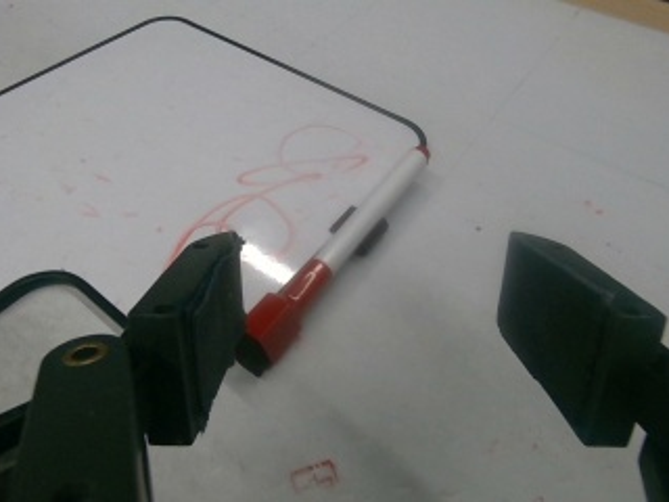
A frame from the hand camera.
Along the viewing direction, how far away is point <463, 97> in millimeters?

The z-distance from the camera to point <463, 97> is 253 mm.

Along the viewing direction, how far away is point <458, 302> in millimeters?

The z-distance from the camera to point <458, 302> is 175 mm.

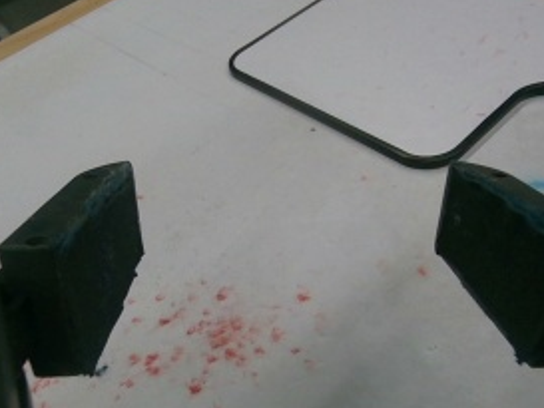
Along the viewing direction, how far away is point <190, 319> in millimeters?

The z-distance from the camera to point <190, 319> is 166 mm.

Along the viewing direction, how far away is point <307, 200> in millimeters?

The z-distance from the camera to point <307, 200> is 195 mm.

